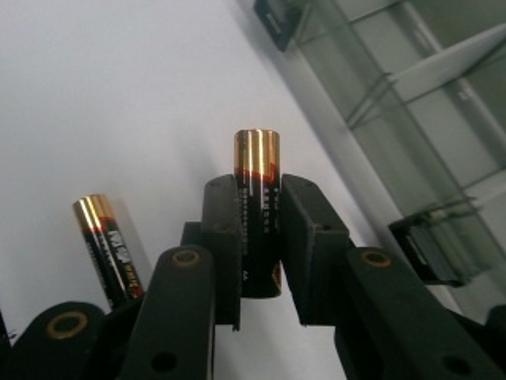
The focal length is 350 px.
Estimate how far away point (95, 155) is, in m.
0.15
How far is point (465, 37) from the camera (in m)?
0.15
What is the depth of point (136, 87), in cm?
16.3
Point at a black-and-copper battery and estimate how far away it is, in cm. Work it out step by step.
Location: (106, 246)
Edges: (92, 255), (124, 243)
Size in pixels = √((124 − 92)² + (255 − 243)²) = 34 px
True size ≈ 1.3 cm
Distance = focal length × true size / size in pixels = 350 × 1.3 / 34 = 13.4 cm
